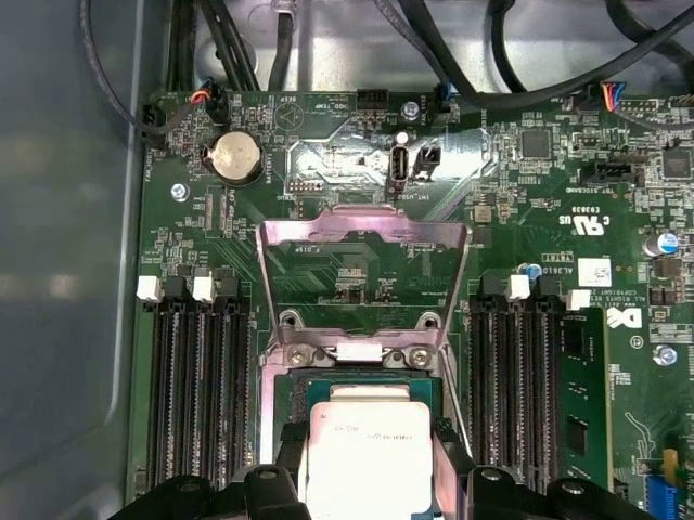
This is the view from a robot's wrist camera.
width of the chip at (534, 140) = 1.1cm.
